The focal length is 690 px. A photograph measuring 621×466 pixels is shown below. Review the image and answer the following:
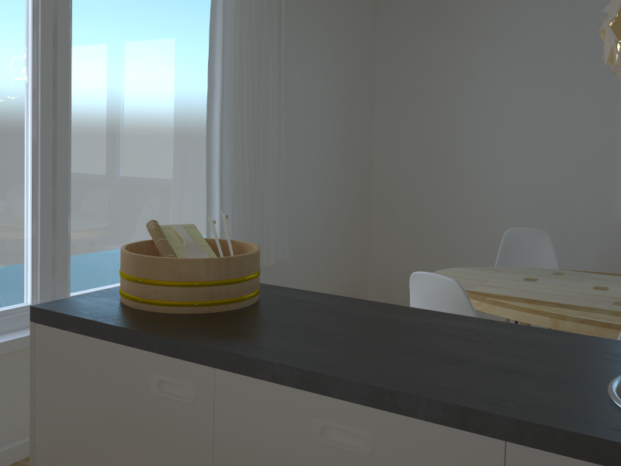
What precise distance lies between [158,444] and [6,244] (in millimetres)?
1733

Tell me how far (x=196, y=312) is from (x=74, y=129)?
1.79 m

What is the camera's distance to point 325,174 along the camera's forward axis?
498 cm

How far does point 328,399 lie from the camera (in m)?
1.30

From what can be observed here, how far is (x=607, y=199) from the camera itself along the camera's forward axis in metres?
4.72

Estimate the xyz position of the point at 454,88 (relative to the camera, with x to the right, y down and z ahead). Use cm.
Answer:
(110, -110, 519)

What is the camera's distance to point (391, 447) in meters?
1.24

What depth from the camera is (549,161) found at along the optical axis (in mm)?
4888

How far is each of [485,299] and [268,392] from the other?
6.14 feet

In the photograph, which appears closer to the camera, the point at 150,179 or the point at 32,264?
the point at 32,264

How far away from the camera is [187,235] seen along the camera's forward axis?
201 cm

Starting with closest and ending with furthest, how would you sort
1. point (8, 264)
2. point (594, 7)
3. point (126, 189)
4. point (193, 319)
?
point (193, 319)
point (8, 264)
point (126, 189)
point (594, 7)

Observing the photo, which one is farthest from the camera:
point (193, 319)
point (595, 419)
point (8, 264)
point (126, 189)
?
point (126, 189)

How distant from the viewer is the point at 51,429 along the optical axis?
1.74 metres

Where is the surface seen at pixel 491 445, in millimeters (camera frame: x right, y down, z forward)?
(293, 342, 1144)

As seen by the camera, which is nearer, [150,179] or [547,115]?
[150,179]

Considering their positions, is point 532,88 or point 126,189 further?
point 532,88

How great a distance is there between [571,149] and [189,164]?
2694 millimetres

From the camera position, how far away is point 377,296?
571cm

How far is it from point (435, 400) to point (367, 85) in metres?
4.49

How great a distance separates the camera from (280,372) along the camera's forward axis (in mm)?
1353

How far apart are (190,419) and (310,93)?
11.5ft

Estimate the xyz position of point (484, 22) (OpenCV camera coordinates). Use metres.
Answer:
(1.29, -1.56, 5.02)
